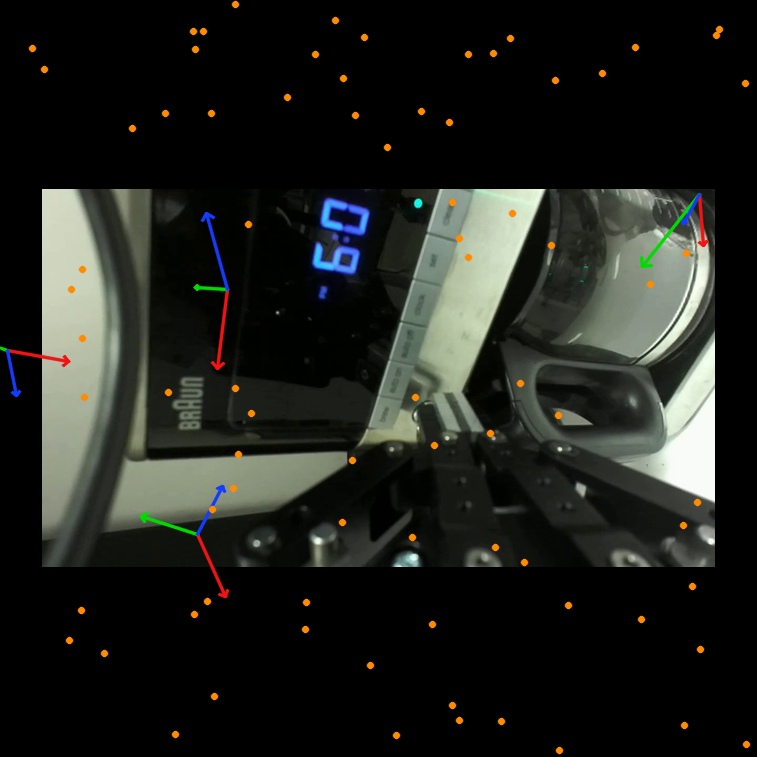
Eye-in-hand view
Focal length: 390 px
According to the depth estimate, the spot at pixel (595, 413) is 29 cm from the camera.
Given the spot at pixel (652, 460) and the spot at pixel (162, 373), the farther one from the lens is the spot at pixel (652, 460).
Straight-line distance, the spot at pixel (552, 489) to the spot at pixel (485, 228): 10 cm.
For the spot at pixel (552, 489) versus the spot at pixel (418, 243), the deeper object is the spot at pixel (418, 243).
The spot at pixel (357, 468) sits 11 cm from the camera.
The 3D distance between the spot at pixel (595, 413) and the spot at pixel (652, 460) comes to 9 cm.
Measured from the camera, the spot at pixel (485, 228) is 15 cm away.
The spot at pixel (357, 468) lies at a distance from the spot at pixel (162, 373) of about 7 cm.
